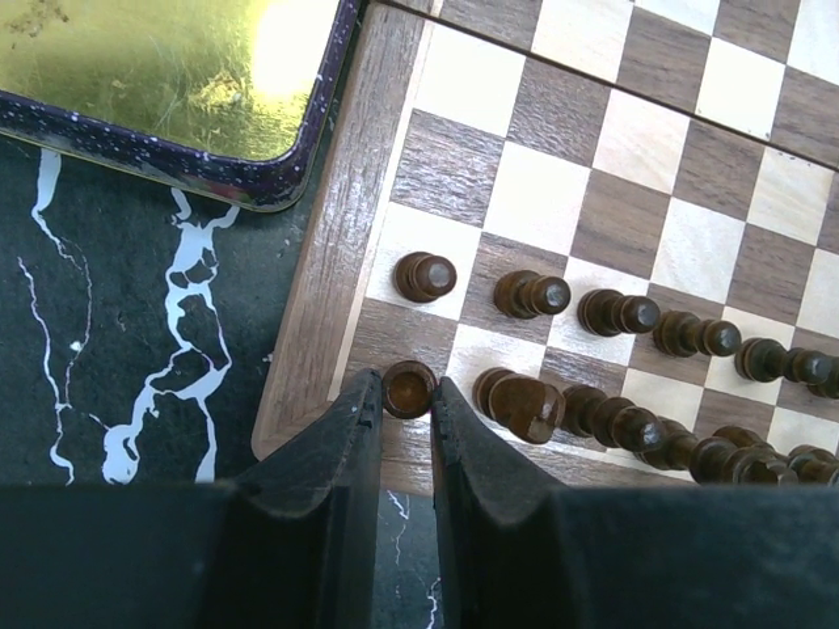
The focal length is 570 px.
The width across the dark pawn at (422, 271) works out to 1.3 cm.
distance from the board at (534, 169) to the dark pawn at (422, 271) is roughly 5.8 cm
